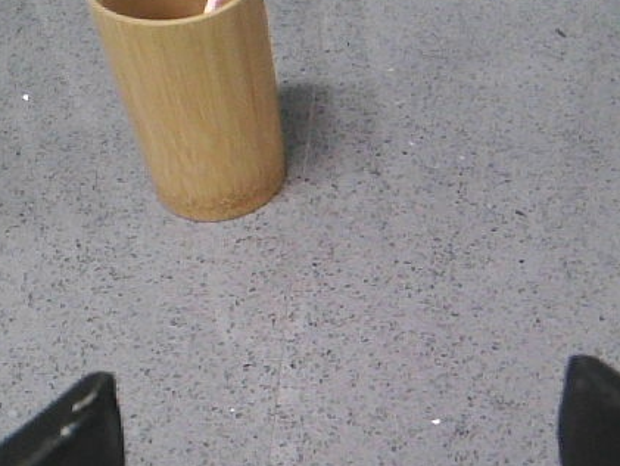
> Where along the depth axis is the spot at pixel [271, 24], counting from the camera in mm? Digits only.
526
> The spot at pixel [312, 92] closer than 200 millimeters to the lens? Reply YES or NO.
NO.
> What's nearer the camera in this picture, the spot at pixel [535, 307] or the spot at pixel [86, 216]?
spot at pixel [535, 307]
